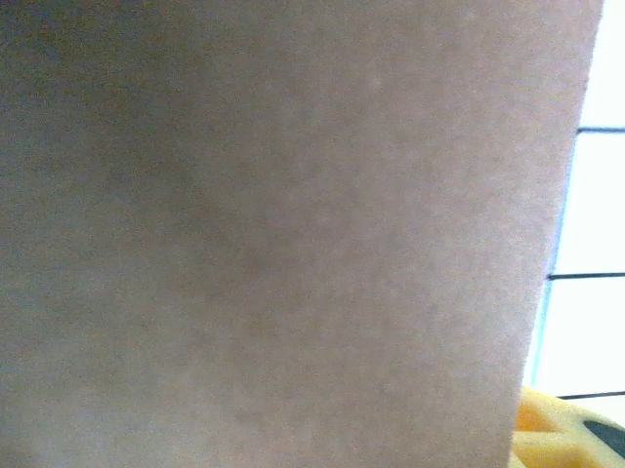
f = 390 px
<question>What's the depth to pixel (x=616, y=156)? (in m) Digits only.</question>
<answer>0.254</answer>
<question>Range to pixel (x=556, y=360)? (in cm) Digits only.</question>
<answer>28.7</answer>
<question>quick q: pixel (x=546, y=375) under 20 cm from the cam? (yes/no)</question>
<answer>No.</answer>
